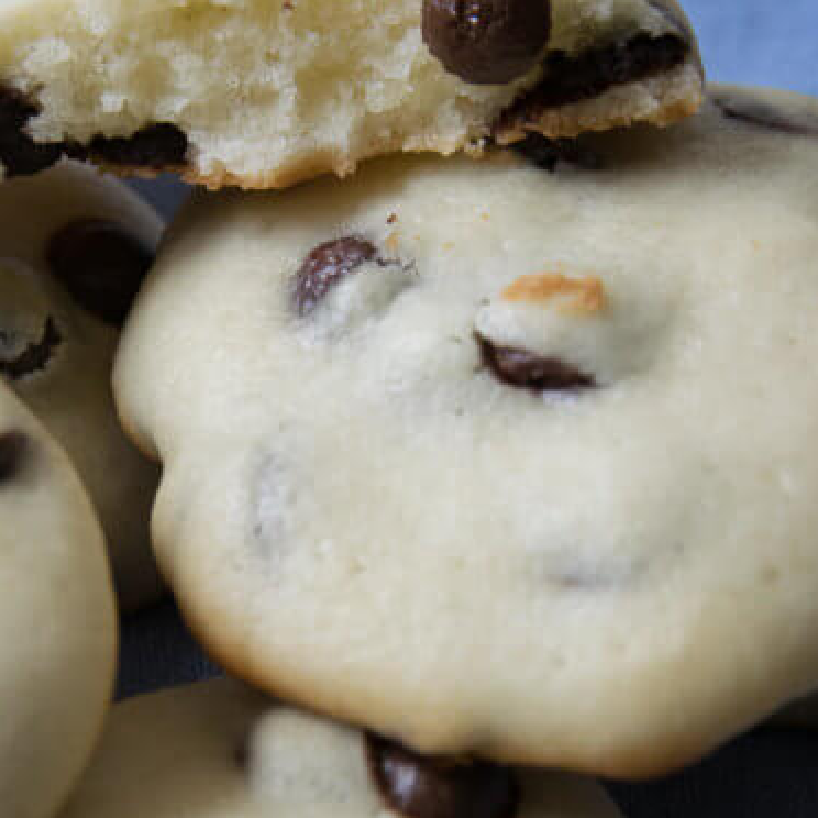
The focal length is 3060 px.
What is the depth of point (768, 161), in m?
0.192
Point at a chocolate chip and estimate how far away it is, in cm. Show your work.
Pixel: (594, 73)
Edge pixels: (498, 117), (684, 36)
Size in pixels = sqrt((684 - 498)^2 + (117 - 36)^2) = 203 px
Actual size ≈ 1.3 cm
Depth = focal length * actual size / size in pixels = 3060 * 1.3 / 203 = 19.6 cm
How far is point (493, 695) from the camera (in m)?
0.171
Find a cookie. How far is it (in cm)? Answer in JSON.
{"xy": [227, 56], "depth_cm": 18.9}
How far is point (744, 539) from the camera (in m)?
0.172
